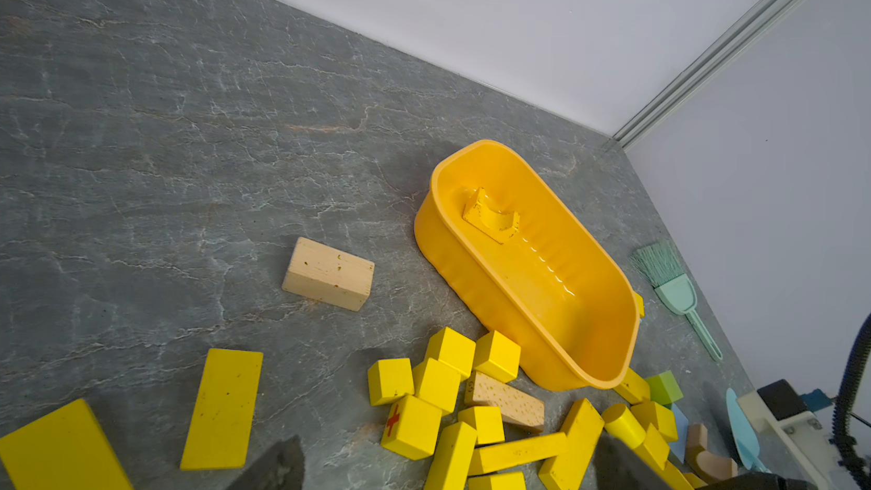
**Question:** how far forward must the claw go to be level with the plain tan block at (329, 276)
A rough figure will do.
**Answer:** 16 cm.

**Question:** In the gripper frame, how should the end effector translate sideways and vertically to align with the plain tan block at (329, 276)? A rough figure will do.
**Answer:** 8 cm to the left, 4 cm down.

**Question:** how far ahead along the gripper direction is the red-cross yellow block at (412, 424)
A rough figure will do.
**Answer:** 10 cm.

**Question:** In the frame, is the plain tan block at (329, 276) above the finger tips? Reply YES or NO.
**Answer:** YES.

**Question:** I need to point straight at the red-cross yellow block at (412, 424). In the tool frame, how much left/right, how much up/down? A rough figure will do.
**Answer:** 2 cm to the left, 11 cm down.

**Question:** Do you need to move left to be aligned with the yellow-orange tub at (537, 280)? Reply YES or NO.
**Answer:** NO.

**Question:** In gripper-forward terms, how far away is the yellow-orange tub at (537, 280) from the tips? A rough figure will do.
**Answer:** 29 cm.

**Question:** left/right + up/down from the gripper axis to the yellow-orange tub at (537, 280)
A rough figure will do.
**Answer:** 11 cm to the right, 12 cm down.

